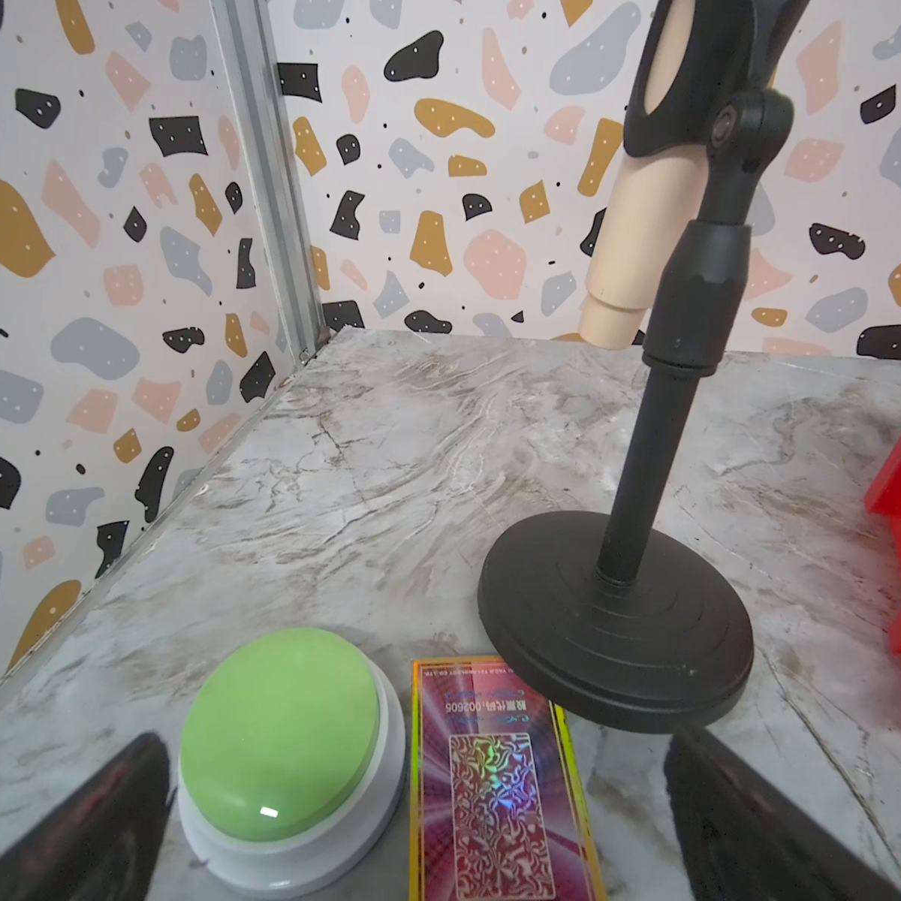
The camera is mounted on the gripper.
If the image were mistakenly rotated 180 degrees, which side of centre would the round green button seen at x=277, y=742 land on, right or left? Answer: Right.
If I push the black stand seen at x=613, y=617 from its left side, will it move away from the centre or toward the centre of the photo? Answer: Away from the centre.
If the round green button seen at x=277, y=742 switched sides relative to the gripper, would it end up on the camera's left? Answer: No.
